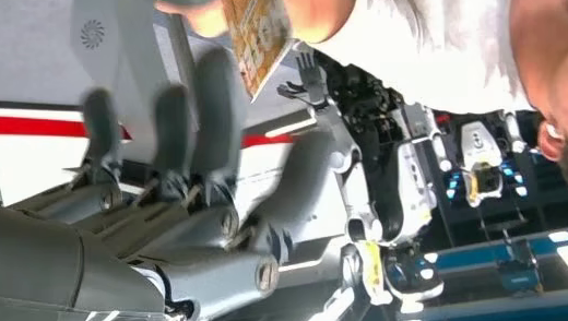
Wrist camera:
Q1. Can you tell me which is farther away, the spot at pixel [145, 62] or the spot at pixel [54, 23]?
A: the spot at pixel [145, 62] B: the spot at pixel [54, 23]
A1. B: the spot at pixel [54, 23]

Q2. From the viewpoint of this shot, is the spot at pixel [47, 50] under 4 m away?
A: Yes B: No
A2. A: Yes

Q3. What's the range from the camera to the spot at pixel [361, 237]?
A: 1.02 m B: 1.87 m
A3. B: 1.87 m

Q4. I wonder if the spot at pixel [6, 7] is further away from the camera than the spot at pixel [520, 312].
A: Yes B: No
A4. B: No

Q5. Depth to the spot at pixel [370, 105], please.
A: 0.57 m B: 1.06 m C: 1.97 m D: 0.31 m
A5. C: 1.97 m

